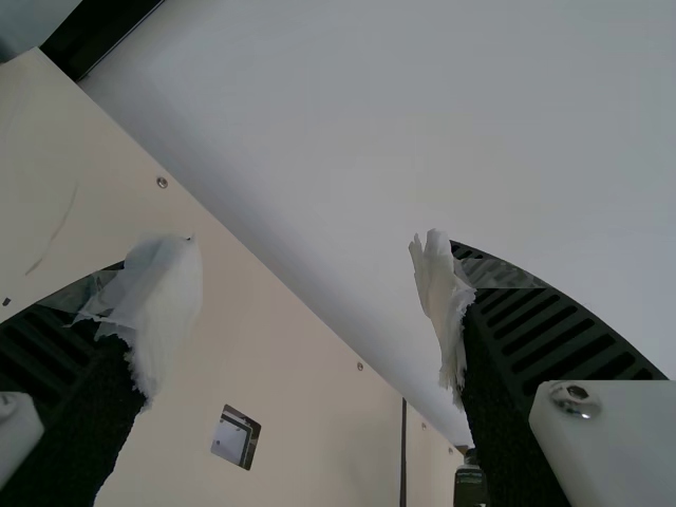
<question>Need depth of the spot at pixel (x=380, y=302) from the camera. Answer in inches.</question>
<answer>~26.7 inches.</answer>
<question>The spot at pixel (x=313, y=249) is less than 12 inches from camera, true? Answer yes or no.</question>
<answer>No.</answer>
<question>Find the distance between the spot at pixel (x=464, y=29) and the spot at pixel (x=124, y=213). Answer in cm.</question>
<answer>~39.1 centimetres.</answer>
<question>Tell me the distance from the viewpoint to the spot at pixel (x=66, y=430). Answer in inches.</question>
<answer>~2.8 inches.</answer>
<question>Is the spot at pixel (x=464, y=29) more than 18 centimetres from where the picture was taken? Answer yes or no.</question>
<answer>Yes.</answer>
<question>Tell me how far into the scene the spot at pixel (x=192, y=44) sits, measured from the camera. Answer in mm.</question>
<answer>~435 millimetres.</answer>
